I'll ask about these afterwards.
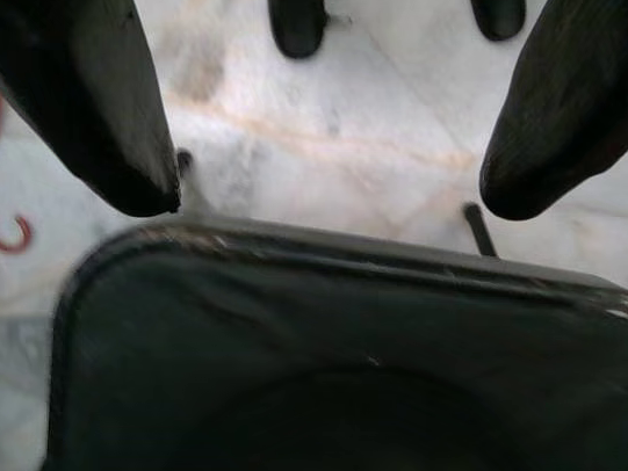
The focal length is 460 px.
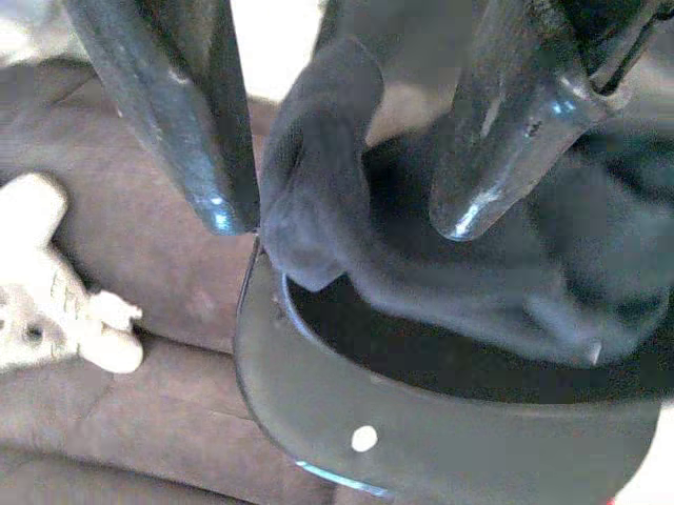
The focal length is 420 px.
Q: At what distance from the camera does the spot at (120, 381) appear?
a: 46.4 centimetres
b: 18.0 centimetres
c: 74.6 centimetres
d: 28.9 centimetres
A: c
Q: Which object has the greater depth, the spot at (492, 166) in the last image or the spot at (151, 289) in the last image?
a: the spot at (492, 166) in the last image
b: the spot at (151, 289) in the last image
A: b
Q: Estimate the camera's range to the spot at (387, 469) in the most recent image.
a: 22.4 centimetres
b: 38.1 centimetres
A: b
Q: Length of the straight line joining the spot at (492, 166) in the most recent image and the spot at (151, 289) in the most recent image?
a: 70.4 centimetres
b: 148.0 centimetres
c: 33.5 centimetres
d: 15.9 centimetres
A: a
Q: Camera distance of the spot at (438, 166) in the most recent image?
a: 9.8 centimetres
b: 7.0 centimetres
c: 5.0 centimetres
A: a
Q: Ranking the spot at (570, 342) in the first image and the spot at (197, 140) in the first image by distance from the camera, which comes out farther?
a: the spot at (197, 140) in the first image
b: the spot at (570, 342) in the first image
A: a
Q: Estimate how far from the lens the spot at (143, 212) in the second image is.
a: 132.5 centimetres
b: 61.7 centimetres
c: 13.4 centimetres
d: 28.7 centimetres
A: b
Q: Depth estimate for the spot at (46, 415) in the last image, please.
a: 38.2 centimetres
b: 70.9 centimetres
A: b
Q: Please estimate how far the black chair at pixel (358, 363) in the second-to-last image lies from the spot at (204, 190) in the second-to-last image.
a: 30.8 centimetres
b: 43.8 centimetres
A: b
